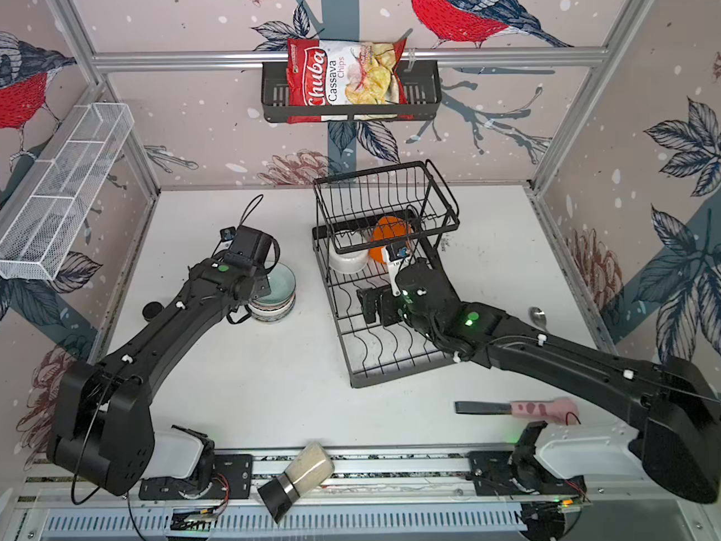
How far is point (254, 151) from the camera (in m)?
1.19
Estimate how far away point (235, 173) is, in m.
1.24
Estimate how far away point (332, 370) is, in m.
0.88
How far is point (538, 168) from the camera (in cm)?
122.3
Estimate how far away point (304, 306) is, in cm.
97.2
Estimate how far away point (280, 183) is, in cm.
126.8
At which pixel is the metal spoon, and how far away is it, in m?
(538, 316), 0.941 m
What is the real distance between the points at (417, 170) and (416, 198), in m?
0.06
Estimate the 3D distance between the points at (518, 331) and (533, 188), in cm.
85.0
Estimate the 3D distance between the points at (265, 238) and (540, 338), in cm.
43.5
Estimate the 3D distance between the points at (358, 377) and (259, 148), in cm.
68.2
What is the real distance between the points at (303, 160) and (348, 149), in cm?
13.7
